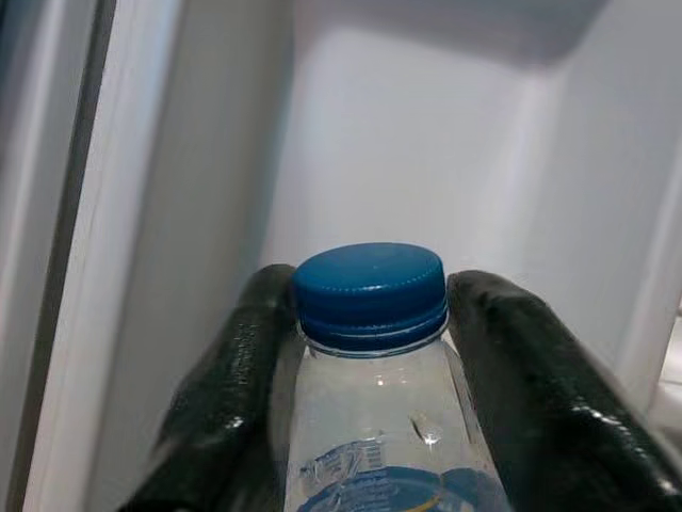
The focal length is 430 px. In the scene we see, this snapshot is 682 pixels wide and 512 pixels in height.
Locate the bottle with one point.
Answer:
(373, 426)

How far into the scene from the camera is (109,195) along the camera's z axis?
0.10 meters

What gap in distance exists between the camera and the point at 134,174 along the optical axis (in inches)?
4.03

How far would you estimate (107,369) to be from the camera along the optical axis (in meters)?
0.11

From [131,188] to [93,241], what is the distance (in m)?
0.01

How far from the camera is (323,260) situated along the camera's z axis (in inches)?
3.60

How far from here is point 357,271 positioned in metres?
0.08

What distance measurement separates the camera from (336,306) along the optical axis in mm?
75

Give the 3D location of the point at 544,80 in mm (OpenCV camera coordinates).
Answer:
(82, -69, 172)

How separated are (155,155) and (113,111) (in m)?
0.01

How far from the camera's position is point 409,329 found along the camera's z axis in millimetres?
76

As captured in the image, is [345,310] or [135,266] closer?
[345,310]

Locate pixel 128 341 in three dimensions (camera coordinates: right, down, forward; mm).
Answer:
(-55, 23, 110)

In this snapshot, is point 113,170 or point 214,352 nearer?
point 214,352

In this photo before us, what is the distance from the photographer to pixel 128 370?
0.368 feet

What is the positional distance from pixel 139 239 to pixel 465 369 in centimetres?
8.1
